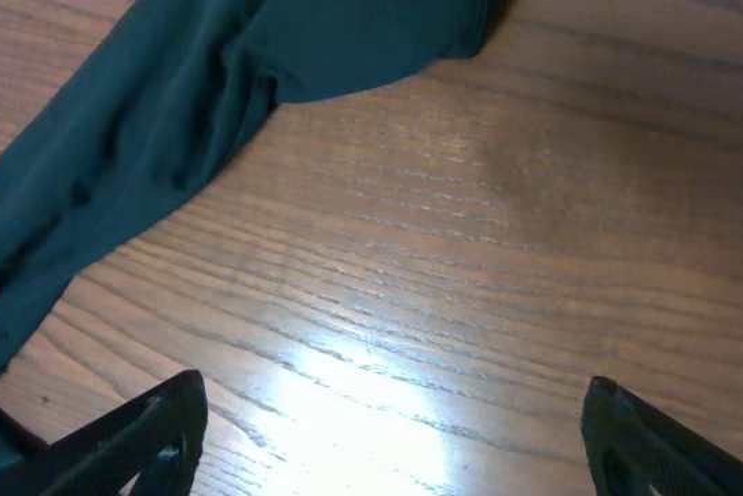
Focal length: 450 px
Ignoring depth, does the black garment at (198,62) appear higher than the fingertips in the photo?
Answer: Yes
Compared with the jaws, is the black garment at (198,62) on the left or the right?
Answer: Left
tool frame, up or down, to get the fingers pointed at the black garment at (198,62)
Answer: Up
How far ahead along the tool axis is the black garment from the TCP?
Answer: 15.2cm
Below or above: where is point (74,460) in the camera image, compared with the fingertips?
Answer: Below
